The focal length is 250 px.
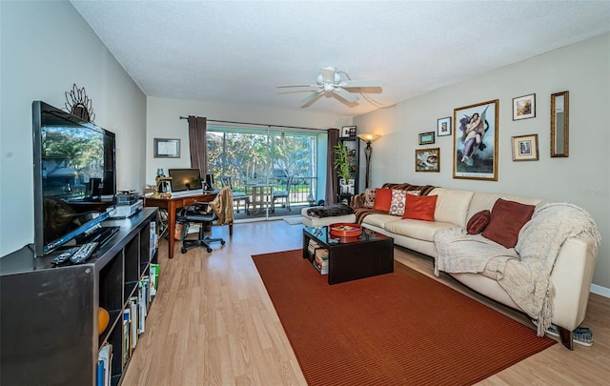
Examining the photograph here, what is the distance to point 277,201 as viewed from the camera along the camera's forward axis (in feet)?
21.1

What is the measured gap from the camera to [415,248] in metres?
3.14

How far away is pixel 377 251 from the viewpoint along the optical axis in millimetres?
2645

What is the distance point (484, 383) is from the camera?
1.32 meters

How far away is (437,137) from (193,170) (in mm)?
3952

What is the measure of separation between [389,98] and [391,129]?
2.19ft

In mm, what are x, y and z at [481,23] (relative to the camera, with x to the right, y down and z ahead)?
(1536, -1474, 2158)

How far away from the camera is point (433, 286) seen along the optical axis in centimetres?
244

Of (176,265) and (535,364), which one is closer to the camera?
(535,364)

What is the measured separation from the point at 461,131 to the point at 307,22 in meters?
2.77

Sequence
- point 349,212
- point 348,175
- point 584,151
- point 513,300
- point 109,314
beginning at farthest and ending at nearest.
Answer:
point 348,175, point 349,212, point 584,151, point 513,300, point 109,314

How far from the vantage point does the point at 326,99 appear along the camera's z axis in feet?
15.1

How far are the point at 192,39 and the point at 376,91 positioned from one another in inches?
110

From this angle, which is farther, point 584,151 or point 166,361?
point 584,151

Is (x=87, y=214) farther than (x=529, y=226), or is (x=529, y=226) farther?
(x=529, y=226)

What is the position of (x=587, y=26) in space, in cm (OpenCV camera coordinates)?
(252, -149, 222)

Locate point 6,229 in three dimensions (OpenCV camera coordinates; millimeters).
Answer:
(-1434, 174, 1192)

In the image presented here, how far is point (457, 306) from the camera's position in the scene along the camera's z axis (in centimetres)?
208

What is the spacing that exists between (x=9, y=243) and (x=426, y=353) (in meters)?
2.34

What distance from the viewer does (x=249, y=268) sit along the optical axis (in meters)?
2.87

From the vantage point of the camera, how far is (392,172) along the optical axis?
4.96 m

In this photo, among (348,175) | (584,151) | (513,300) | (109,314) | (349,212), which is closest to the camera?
(109,314)

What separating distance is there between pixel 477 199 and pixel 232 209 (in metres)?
3.34
